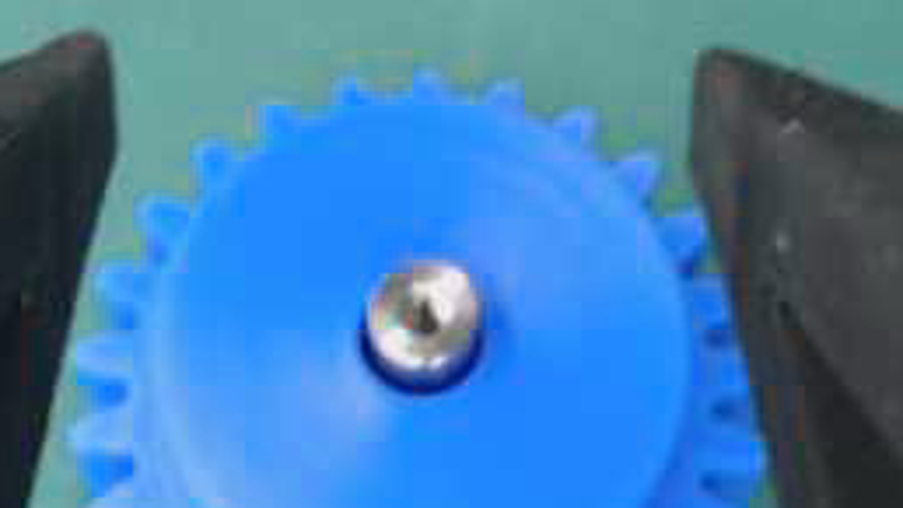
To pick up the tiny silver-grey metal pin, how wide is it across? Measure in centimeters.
1.2

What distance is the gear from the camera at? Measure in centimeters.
24.6

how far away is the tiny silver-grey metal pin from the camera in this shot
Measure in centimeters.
24.7

